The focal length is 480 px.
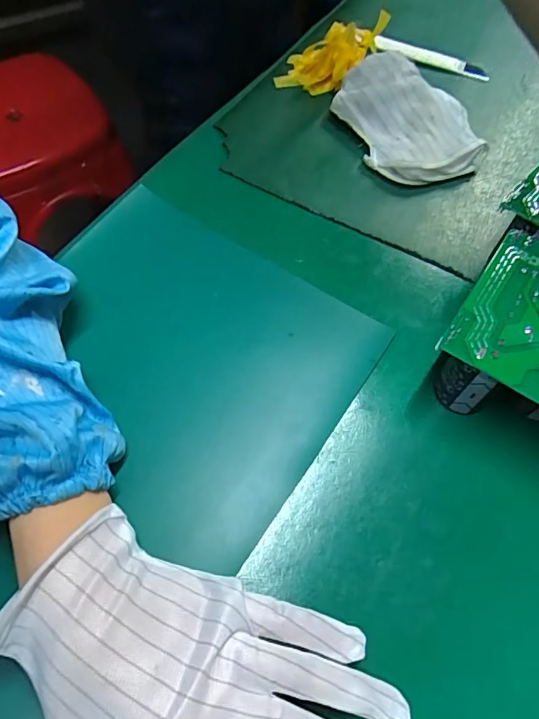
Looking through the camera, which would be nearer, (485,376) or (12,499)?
(12,499)

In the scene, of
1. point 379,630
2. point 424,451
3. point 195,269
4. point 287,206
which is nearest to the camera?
point 379,630

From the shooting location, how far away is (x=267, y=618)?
237 millimetres

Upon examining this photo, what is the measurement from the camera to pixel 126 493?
0.272m

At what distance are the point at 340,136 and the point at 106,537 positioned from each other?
367 mm

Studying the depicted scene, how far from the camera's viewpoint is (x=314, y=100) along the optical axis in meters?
0.447

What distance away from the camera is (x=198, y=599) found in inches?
9.14

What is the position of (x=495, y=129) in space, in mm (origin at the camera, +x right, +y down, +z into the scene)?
(216, -220, 459)

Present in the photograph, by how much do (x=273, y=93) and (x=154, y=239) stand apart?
0.668ft

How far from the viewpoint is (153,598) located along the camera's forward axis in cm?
22.6

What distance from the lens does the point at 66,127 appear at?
2.725 ft

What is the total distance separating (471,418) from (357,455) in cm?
8.2

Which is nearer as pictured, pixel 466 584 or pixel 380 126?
pixel 466 584

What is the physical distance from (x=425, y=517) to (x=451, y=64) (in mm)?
443

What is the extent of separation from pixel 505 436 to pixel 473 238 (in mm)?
163

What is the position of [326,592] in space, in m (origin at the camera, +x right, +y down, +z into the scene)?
(0.031, 0.125, 0.259)

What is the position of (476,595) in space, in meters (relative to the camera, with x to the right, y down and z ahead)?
(0.113, 0.128, 0.261)

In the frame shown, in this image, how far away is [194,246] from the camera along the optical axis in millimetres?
360

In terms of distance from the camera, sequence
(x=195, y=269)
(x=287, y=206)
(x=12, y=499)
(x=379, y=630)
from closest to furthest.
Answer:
(x=12, y=499) < (x=379, y=630) < (x=195, y=269) < (x=287, y=206)

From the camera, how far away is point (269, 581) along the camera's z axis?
0.847 feet

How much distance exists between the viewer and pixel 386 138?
40.7 cm

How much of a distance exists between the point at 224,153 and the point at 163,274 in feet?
0.447

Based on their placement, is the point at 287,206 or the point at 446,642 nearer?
the point at 446,642
